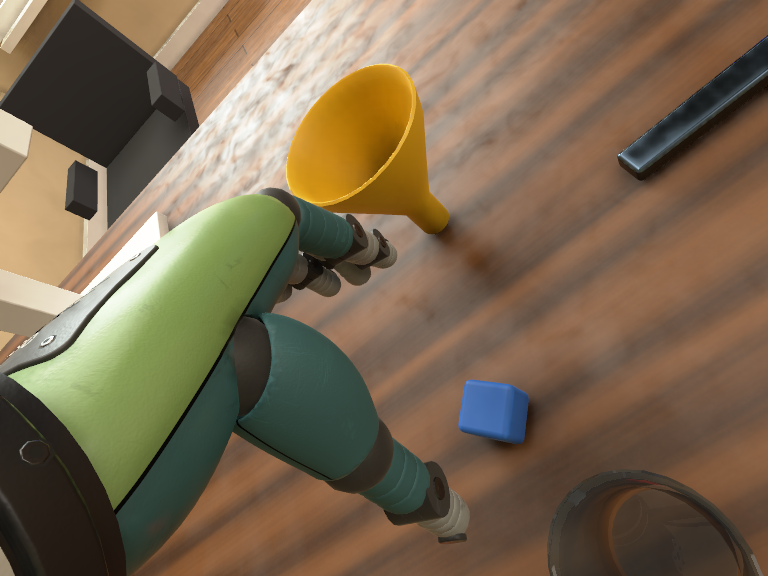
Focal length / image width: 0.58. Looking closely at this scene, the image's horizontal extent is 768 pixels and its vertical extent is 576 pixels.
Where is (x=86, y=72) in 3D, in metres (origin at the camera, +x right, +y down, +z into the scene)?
(-1.014, -0.734, 1.551)

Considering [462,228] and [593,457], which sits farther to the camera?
[462,228]

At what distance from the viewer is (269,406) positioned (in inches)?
3.77

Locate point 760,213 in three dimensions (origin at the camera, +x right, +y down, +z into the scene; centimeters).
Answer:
(20.7, -4.1, 25.0)

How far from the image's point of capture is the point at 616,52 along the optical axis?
33.8cm

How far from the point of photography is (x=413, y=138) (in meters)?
0.263

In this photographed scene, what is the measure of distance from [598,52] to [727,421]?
27.3cm

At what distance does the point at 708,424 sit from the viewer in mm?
231

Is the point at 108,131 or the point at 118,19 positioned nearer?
the point at 108,131

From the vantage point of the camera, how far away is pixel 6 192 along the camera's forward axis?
243.1cm

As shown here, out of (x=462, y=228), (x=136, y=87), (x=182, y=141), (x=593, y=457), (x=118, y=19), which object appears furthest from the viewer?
(x=118, y=19)

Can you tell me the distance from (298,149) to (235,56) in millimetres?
2745

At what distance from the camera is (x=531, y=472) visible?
27.0 cm

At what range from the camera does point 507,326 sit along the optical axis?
31.0cm

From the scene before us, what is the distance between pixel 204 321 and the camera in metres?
0.088

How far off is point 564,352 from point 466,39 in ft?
1.047

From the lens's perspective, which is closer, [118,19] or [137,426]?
[137,426]

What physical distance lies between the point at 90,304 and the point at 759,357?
28.5 cm

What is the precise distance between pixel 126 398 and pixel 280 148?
1.732 ft

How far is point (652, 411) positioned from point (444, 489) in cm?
16.0

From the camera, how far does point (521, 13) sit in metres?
0.407

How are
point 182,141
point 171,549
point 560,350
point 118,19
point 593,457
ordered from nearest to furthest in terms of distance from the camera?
point 593,457, point 560,350, point 171,549, point 182,141, point 118,19

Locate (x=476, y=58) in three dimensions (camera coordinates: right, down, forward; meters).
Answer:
(0.085, -0.211, 0.419)
